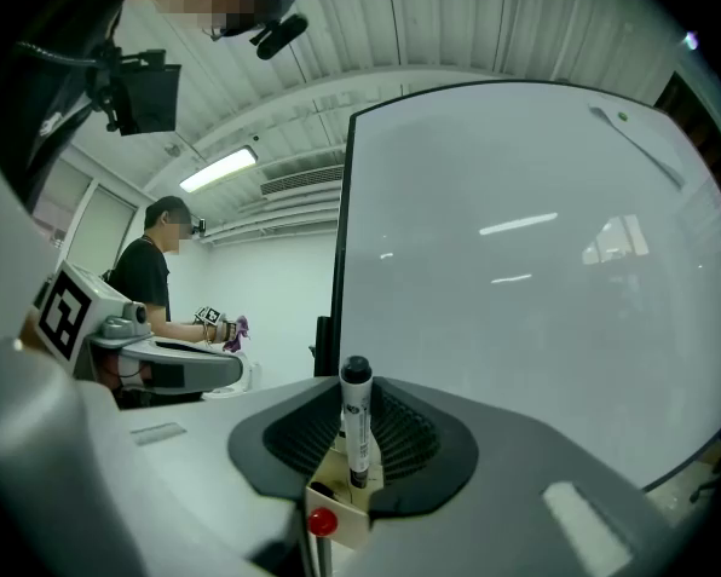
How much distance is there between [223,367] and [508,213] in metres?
0.38

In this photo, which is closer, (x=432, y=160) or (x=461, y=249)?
(x=461, y=249)

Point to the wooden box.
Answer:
(341, 520)

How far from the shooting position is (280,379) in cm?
247.4

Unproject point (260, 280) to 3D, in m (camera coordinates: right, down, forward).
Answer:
(-1.713, -0.146, 2.885)

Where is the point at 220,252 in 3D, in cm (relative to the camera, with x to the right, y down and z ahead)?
(-292.4, -76.4, 321.3)

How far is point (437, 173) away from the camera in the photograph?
0.27m

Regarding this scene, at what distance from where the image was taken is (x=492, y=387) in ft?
0.58

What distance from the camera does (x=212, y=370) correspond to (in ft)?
0.38

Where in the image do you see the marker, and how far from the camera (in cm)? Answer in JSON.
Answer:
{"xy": [355, 417], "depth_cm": 10.1}

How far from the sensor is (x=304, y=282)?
273.6cm

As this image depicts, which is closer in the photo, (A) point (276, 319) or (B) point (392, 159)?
(B) point (392, 159)

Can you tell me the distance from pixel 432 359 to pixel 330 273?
2.54 m

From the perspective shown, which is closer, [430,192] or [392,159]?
[430,192]

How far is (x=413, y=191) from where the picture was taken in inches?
10.97

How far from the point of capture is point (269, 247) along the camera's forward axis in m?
2.99

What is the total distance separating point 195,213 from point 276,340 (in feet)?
9.60

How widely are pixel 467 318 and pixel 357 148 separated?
423 millimetres

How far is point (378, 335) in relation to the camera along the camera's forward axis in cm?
25.2
